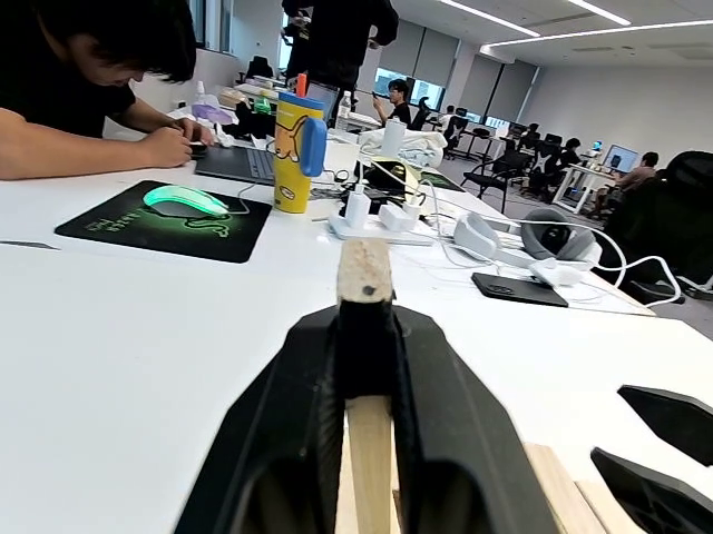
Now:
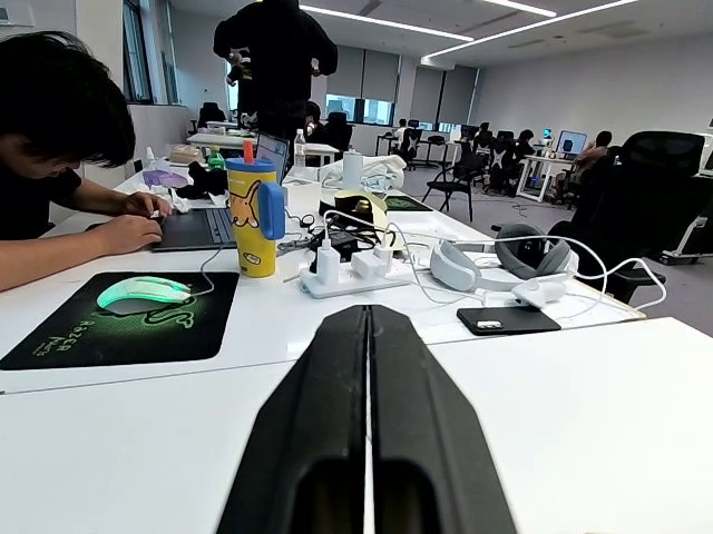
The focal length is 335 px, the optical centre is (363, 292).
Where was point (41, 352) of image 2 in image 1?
[93, 228]
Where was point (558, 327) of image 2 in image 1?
[566, 305]
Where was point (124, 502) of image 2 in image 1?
[158, 344]
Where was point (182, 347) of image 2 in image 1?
[216, 250]
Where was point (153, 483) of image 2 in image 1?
[184, 336]
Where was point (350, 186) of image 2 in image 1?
[387, 154]
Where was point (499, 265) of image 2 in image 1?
[521, 247]
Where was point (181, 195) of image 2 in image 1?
[225, 131]
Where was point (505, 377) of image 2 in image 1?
[506, 331]
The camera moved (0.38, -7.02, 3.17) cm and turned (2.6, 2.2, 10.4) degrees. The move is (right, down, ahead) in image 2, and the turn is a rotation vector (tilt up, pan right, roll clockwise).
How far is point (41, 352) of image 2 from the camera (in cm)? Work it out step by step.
In image 1: (93, 228)
Lens distortion: small
Corrected for the turn = (93, 228) rotated by (-2.6, -2.2, -10.4) degrees = (66, 294)
Parallax in y = 294 - 352 = -58 px
Pixels from centre = 294 - 292 = 2 px
Depth = (focal length × move down - pixels from centre × move ahead) / parallax = (335 × (-7.02) - 2 × 3.17) / (-58) = (-2351.7 - 6.34) / (-58) = -2358.04 / (-58) = 40.7 cm
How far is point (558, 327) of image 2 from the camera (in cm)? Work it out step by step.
In image 1: (566, 305)
Lens distortion: small
Corrected for the turn = (566, 305) rotated by (-2.6, -2.2, -10.4) degrees = (549, 285)
Parallax in y = 285 - 327 = -42 px
Pixels from centre = 285 - 292 = -7 px
Depth = (focal length × move down - pixels from centre × move ahead) / parallax = (335 × (-7.02) - (-7) × 3.17) / (-42) = (-2351.7 - (-22.19)) / (-42) = -2329.51 / (-42) = 55.5 cm
